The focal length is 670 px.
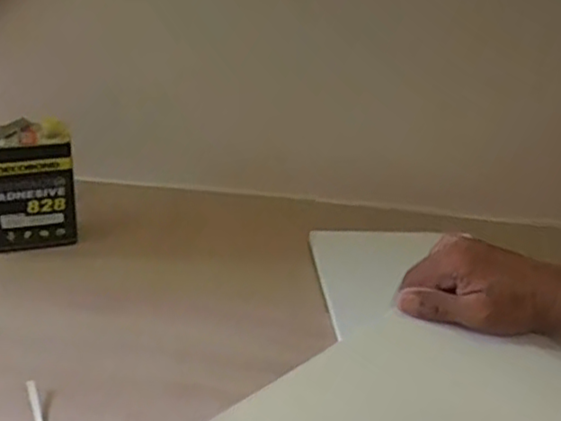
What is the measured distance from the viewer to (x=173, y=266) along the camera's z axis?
1397 mm

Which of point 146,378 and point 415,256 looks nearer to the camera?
point 146,378

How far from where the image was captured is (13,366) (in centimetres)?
109.9

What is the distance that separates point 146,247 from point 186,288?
0.425 ft

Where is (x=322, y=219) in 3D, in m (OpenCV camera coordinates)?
(0.098, 0.020, 1.578)

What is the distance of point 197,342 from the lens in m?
1.267

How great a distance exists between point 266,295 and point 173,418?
342mm

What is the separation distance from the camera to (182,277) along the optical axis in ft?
4.546

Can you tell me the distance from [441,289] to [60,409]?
74.9 centimetres

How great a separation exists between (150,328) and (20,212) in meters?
0.365

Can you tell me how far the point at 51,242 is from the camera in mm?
1404

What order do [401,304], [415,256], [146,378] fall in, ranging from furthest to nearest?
[415,256]
[146,378]
[401,304]

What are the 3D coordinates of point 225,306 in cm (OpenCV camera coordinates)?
(-10.8, 18.8, 131.2)

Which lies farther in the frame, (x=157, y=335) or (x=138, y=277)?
(x=138, y=277)

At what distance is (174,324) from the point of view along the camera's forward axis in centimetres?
128.2

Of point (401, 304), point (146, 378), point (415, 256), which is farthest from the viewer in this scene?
point (415, 256)

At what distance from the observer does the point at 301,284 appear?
1346 millimetres

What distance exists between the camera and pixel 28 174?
4.386ft

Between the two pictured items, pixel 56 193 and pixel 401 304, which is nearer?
pixel 401 304

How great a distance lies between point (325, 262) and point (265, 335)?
0.635ft

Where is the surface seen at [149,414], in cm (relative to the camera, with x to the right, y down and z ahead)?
(-20.7, 32.2, 105.9)

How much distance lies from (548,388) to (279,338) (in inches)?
31.64

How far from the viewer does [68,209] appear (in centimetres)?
138.0
